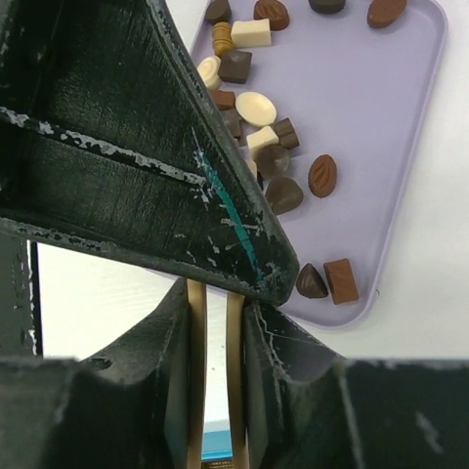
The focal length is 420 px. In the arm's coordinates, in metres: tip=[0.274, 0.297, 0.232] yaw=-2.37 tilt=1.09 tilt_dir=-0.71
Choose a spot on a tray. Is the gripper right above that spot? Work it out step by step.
Tray: at (344, 75)
Spot straight below the gripper: (218, 283)
Offset right in the image ~ 0.078 m
Offset up in the image ~ 0.203 m
Image right, in the arm's axes = (cos(yaw), sin(yaw)) = (cos(-2.37), sin(-2.37)) = (-0.717, -0.697)
Image up, in the arm's axes = (-sin(yaw), cos(yaw)) = (0.697, -0.717)
Move = offset right * image right + offset up * image up = 0.078 * (-0.717, -0.697) + 0.203 * (0.697, -0.717) = (0.086, -0.200) m
Goal = tip + move = (0.274, 0.297) + (0.086, -0.200) = (0.360, 0.097) m
Distance to move = sqrt(0.086**2 + (-0.200)**2) = 0.218 m
Lined up (within 0.02 m)? 0.218 >= 0.02, so no
